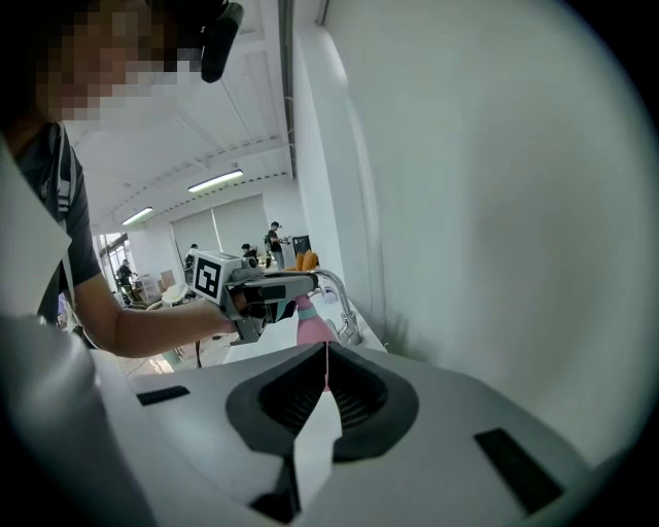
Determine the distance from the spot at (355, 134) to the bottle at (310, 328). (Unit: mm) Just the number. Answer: 773
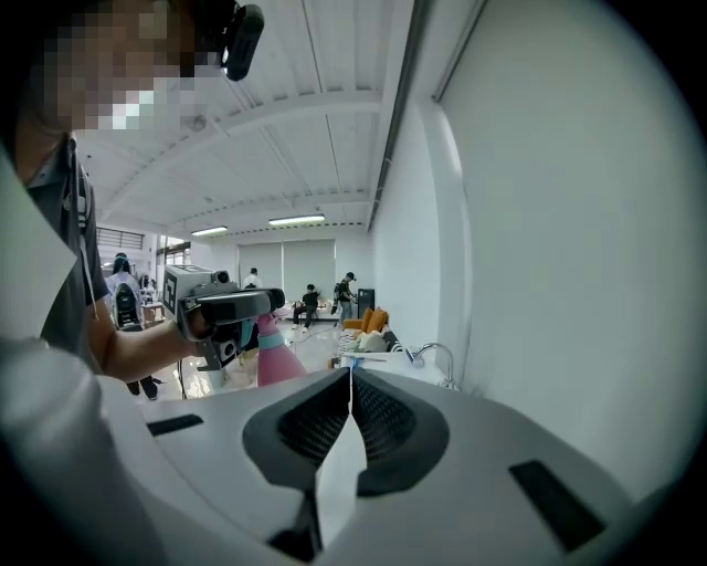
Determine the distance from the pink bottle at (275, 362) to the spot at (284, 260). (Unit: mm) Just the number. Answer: 4199
